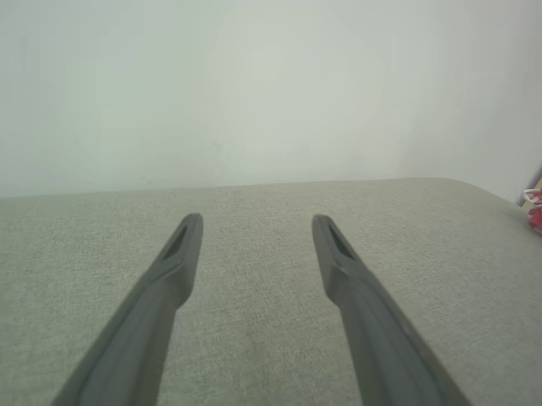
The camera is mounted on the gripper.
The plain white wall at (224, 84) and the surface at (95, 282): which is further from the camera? The plain white wall at (224, 84)
